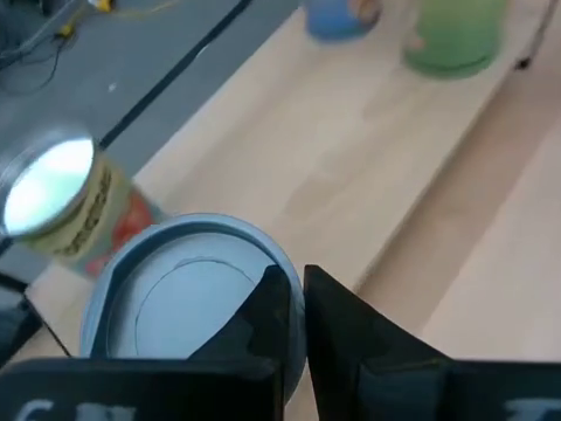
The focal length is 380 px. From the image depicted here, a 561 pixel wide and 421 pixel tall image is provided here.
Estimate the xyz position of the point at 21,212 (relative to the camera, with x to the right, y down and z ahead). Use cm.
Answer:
(-13.0, 0.1, 18.1)

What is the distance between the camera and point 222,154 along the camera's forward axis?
296 millimetres

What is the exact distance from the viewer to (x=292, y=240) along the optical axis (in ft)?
0.811

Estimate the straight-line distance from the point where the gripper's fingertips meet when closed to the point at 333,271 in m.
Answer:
0.126

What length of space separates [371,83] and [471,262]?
150 millimetres

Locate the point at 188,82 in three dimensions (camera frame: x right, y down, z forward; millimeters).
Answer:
(-431, -598, 1748)

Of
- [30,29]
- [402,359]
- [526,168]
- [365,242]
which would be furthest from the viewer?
[30,29]

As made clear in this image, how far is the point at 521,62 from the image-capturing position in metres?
0.334

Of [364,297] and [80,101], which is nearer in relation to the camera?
[364,297]

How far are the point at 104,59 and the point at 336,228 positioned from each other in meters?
2.203

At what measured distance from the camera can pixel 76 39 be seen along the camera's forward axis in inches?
86.54

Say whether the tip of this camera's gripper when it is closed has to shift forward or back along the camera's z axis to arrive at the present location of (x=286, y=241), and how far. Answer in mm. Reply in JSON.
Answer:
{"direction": "forward", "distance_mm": 138}

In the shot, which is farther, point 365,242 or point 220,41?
point 220,41

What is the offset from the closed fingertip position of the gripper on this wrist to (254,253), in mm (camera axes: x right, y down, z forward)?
(-11, -8, 3)

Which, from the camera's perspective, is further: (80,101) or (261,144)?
(80,101)

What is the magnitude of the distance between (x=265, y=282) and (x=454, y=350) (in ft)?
0.627

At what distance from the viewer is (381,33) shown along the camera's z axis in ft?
1.061

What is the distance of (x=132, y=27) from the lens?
2.128m

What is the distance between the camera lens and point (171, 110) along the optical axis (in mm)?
1669

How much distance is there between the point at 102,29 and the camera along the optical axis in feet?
7.187

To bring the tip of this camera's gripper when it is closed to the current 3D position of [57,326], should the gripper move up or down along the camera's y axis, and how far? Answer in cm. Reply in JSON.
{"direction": "down", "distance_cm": 6.0}

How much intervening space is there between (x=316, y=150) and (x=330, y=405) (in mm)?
221

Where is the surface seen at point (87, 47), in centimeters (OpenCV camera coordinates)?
(-112.4, -94.8, 212.5)

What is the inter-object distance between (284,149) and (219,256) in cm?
18.3

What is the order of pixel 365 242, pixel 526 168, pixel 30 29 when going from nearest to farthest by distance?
pixel 365 242, pixel 526 168, pixel 30 29

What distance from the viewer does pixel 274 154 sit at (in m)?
0.285

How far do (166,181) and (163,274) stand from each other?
0.632 feet
